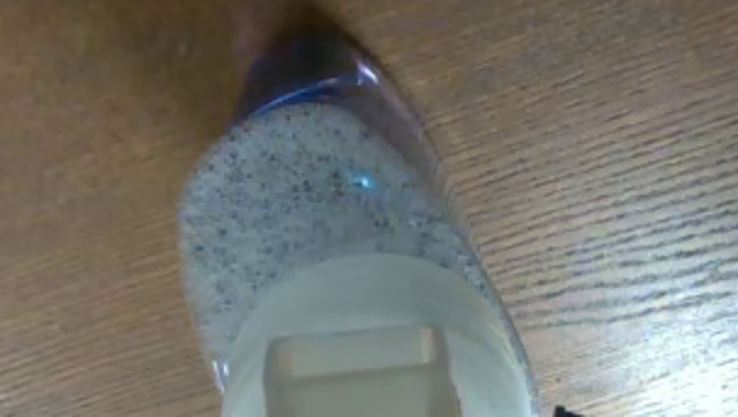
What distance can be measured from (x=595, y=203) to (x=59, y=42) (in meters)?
0.156

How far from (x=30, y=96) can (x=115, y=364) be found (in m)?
0.085

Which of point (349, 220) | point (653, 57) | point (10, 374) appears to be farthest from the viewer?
point (10, 374)

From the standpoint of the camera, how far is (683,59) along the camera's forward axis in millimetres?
216

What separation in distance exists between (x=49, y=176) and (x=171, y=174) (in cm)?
3.4

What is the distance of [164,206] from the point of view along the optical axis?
22.5 cm

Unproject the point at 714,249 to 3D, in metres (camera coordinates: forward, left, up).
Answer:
(0.236, -0.103, -0.012)

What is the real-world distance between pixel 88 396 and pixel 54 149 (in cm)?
7.9

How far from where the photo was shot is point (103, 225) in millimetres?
226

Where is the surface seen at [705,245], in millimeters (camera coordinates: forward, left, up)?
(236, -100, -11)

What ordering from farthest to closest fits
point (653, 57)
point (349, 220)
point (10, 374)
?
point (10, 374) → point (653, 57) → point (349, 220)

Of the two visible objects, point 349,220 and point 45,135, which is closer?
point 349,220

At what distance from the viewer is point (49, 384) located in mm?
244

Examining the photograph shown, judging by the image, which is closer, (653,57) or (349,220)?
(349,220)

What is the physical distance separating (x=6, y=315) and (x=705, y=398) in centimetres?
21.8

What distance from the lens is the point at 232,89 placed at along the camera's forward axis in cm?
21.4

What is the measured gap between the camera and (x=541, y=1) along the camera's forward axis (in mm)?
209

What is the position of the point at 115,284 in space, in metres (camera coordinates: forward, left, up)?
(0.233, 0.075, -0.022)

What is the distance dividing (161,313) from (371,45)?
10.1cm

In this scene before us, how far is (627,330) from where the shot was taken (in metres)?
0.244

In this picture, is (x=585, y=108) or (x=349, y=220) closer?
(x=349, y=220)

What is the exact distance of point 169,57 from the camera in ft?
0.691

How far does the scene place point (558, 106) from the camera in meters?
0.219
